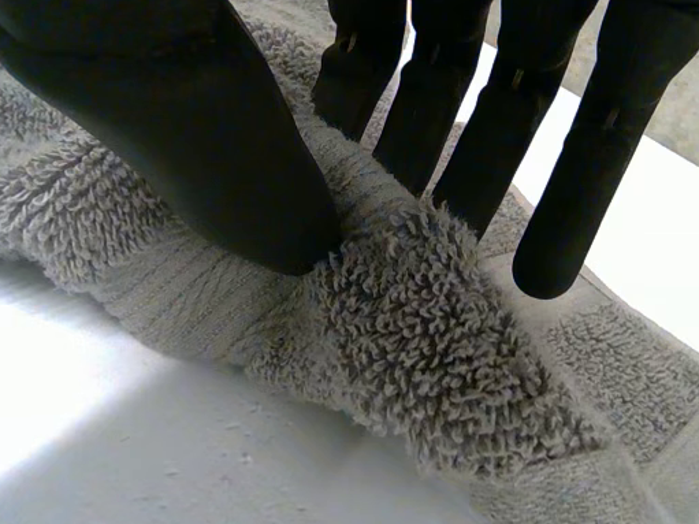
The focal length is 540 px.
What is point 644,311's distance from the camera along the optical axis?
23.2 cm

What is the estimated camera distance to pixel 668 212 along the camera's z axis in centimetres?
36.1

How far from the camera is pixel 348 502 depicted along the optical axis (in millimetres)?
119

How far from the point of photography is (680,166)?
0.495 m

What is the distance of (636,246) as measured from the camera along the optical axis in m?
0.288

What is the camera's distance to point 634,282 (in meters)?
0.251

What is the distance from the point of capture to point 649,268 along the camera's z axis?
270 millimetres

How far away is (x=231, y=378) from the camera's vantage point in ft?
0.446

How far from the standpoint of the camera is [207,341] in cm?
13.6
